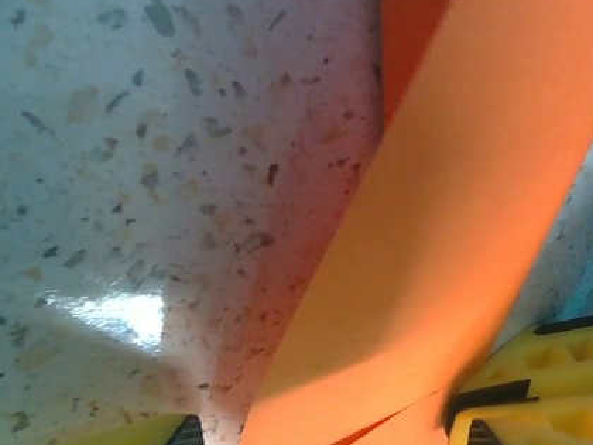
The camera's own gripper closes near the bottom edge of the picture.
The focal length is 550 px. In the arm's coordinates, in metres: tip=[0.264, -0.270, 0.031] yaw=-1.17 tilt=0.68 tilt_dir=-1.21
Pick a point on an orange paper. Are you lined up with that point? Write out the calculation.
Orange paper: pixel (379, 307)
Going straight down, the gripper lands at: (284, 390)
Gap right in the image ~ 0.021 m
Gap up in the image ~ 0.012 m
Image right, in the arm's axes = (cos(yaw), sin(yaw)) = (cos(-1.17), sin(-1.17)) = (0.390, -0.921)
Image up, in the arm's axes = (-sin(yaw), cos(yaw)) = (0.921, 0.390)
Move = gap right * image right + gap up * image up = 0.021 * (0.390, -0.921) + 0.012 * (0.921, 0.390) = (0.019, -0.015) m
New position = tip + move = (0.264, -0.270) + (0.019, -0.015) = (0.283, -0.285) m
Distance to move = sqrt(0.019**2 + (-0.015)**2) = 0.024 m
Lined up (within 0.02 m)? 0.024 >= 0.02, so no
